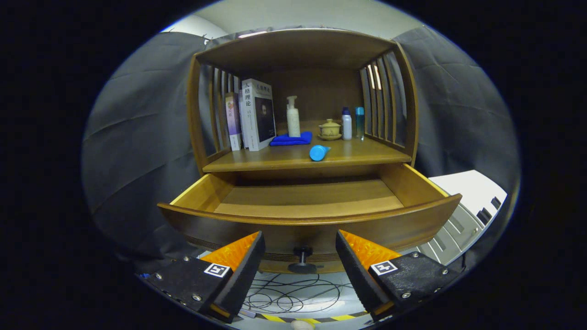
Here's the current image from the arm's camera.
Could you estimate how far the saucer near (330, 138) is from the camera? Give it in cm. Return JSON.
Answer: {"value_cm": 50.6}
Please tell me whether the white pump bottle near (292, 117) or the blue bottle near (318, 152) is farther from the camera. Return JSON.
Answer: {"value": "white pump bottle"}
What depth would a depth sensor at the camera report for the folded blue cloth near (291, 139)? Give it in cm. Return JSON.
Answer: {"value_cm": 48.6}
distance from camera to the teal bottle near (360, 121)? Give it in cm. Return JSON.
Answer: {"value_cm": 50.1}
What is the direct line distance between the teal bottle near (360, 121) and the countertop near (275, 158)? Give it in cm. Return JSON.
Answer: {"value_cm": 37.1}
